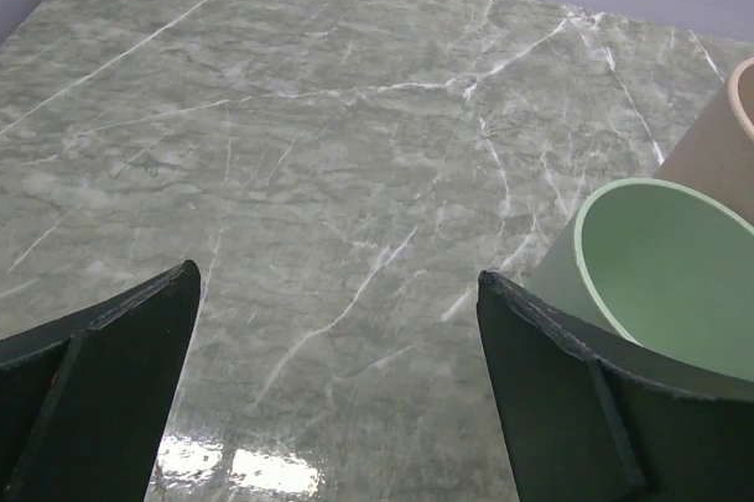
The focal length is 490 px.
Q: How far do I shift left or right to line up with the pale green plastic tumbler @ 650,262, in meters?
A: Best guess: 0.129 m right.
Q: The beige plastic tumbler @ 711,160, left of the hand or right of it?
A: Right, as far as I can tell.
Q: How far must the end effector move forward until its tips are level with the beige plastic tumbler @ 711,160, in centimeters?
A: Roughly 5.4 cm.
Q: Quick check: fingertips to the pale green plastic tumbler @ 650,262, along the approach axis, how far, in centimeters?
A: Looks like 3.6 cm.
